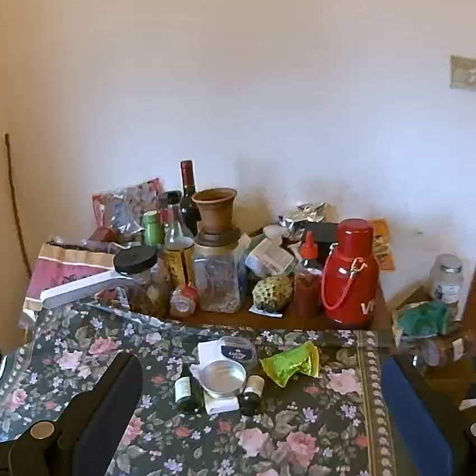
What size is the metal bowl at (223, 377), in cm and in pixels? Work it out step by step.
True size ≈ 7.1 cm
Opposite edges: (200, 378), (246, 378)
Size in pixels = 246 − 200 = 46 px
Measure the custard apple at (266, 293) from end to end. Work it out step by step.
True size ≈ 7.9 cm
Opposite edges: (252, 293), (292, 293)
Size in pixels = 292 − 252 = 40 px
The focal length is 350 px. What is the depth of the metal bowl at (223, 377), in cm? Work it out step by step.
Distance from the camera = focal length × true size / size in pixels = 350 × 7.1 / 46 = 54.0 cm
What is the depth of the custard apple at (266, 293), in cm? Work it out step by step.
Distance from the camera = focal length × true size / size in pixels = 350 × 7.9 / 40 = 69.1 cm
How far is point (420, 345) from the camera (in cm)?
82.6
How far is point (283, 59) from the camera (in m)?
0.717
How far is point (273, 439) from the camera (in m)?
0.442
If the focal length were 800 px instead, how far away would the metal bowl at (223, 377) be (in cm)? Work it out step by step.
Distance from the camera = focal length × true size / size in pixels = 800 × 7.1 / 46 = 123.5 cm
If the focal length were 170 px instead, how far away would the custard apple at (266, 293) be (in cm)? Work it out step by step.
Distance from the camera = focal length × true size / size in pixels = 170 × 7.9 / 40 = 33.6 cm
